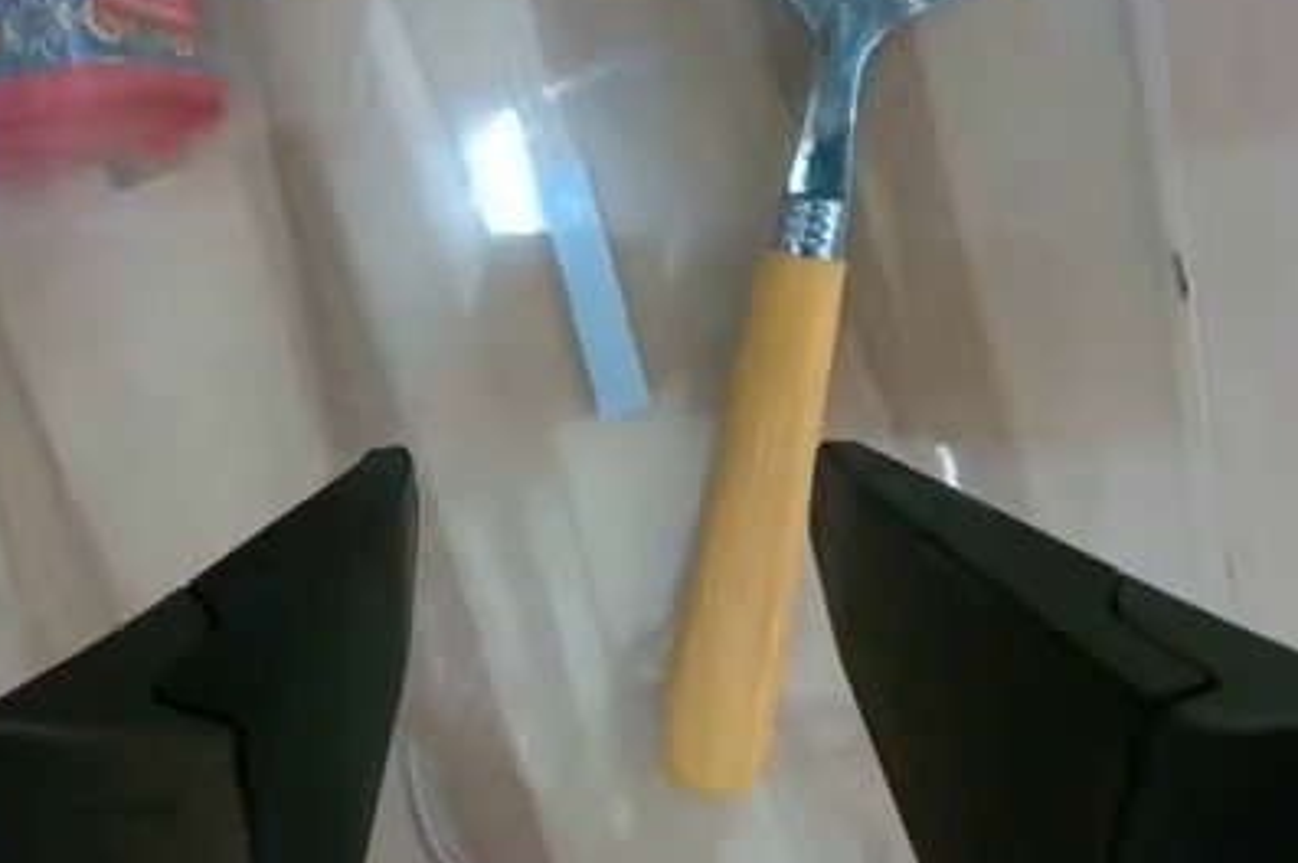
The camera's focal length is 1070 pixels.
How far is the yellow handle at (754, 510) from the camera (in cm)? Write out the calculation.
True span ≈ 9.4 cm
Edges: (707, 794), (796, 259)
Span in the image = √((796 − 707)² + (794 − 259)²) = 542 px
Distance from the camera = focal length × true span ÷ span in the image = 1070 × 9.4 ÷ 542 = 18.6 cm
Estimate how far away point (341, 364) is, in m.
0.196
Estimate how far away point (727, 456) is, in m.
0.180
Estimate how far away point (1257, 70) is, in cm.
16.1
